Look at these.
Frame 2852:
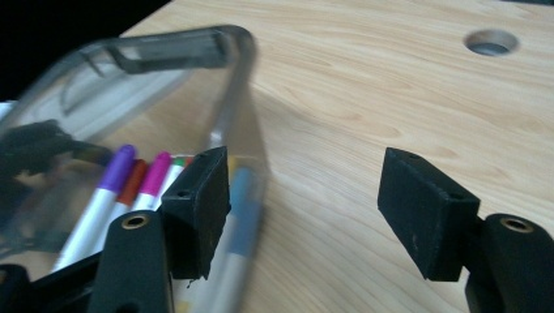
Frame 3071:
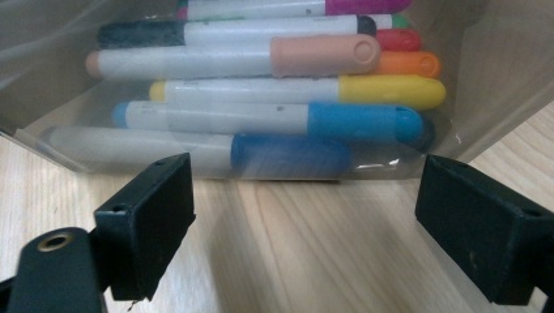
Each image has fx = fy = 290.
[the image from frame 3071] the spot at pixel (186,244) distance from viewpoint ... 0.117 meters
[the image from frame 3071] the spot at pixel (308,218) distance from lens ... 0.118 meters
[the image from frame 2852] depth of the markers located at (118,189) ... 0.238 meters
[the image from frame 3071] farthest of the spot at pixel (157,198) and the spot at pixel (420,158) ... The spot at pixel (420,158)
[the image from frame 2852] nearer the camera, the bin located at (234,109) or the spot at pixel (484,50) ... The bin located at (234,109)
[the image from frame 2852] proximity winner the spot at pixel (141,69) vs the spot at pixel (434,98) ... The spot at pixel (141,69)
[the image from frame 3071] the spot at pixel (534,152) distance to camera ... 0.126 meters
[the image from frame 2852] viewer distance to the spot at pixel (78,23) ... 0.594 meters
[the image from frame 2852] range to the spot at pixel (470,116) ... 0.258 meters
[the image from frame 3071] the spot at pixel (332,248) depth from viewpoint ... 0.110 meters
